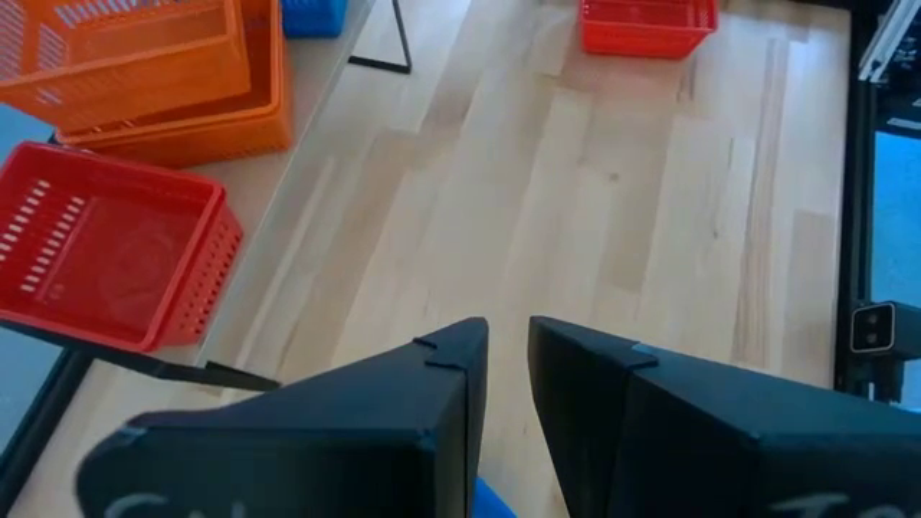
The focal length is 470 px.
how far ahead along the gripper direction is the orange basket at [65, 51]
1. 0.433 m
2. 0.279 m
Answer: 2.
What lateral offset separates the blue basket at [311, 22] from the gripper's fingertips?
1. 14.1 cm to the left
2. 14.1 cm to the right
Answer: 1.
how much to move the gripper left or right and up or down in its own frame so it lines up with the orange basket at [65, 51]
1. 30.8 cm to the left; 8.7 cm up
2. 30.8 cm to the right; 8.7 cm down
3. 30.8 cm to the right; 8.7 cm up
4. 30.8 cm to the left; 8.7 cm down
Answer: 1.
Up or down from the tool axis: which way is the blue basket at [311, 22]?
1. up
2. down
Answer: 1.
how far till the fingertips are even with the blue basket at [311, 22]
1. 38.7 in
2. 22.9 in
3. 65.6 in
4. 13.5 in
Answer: 4.
